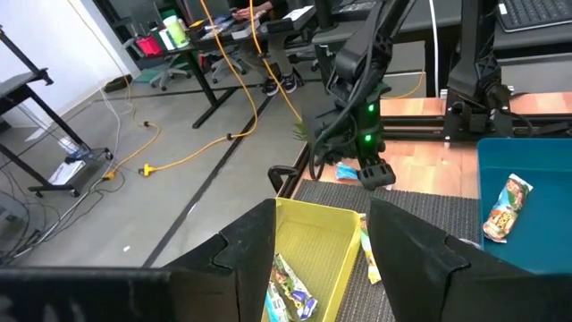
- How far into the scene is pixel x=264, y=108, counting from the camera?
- 3.067 meters
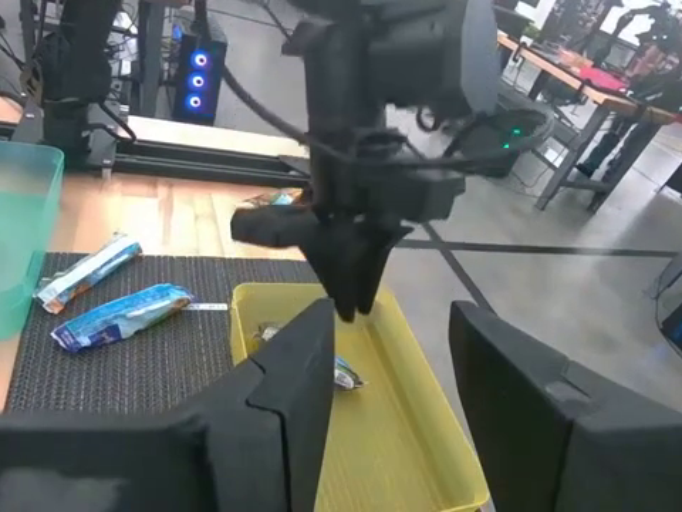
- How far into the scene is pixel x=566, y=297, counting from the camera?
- 2.445 meters
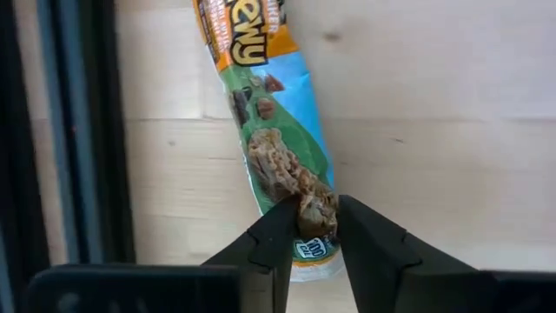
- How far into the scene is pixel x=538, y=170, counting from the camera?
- 0.098 meters
